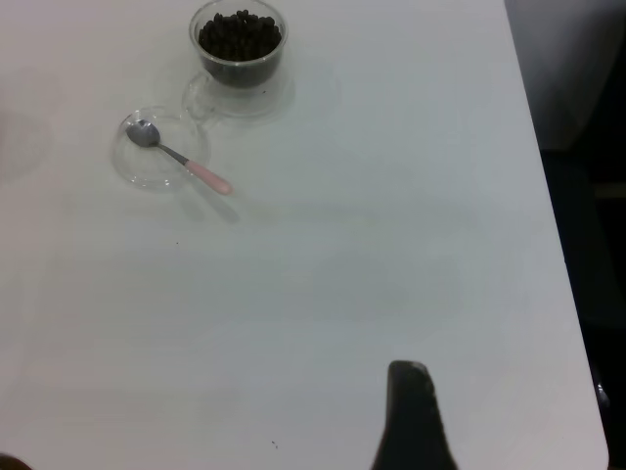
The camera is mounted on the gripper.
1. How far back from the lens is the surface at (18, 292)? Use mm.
~479mm
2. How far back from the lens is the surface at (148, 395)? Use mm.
~446mm
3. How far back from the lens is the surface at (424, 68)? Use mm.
~619mm
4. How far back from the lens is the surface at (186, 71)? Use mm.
~599mm
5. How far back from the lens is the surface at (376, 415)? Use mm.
~448mm
